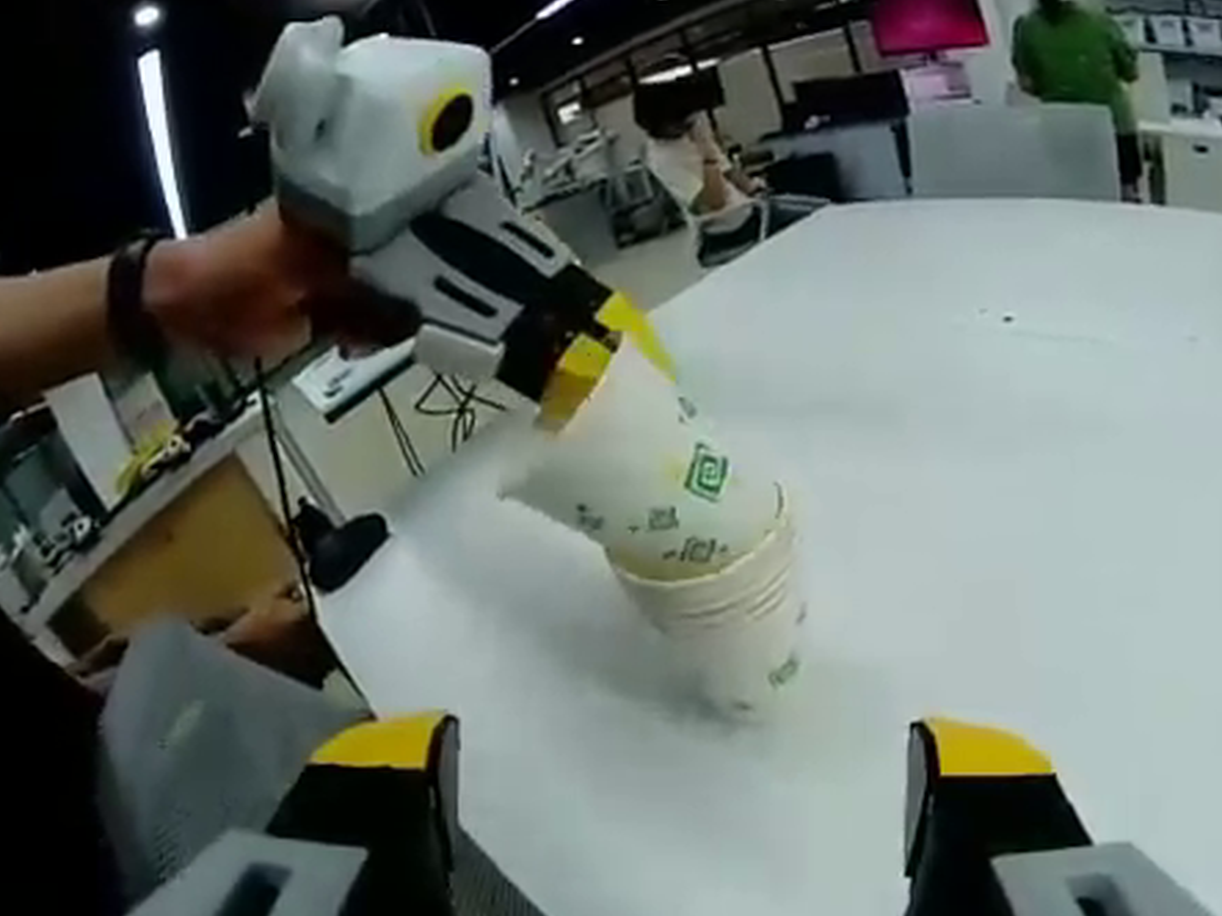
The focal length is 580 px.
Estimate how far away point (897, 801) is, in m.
0.197
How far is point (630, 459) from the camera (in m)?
0.186
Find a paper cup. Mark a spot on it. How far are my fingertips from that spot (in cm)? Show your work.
Where the fingertips would meet: pixel (727, 678), depth ≈ 12.8 cm
Paper cup: pixel (635, 473), depth ≈ 18.8 cm
Ahead = object depth − fingertip depth = 18.8 − 12.8 = 6.0 cm
Right of the fingertips ≈ -2.5 cm
Down from the fingertips ≈ -4.5 cm
Straight-line distance = √(ahead² + right² + down²) = √(6.0² + (-2.5)² + (-4.5)²) = 7.9 cm
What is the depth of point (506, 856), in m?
0.220
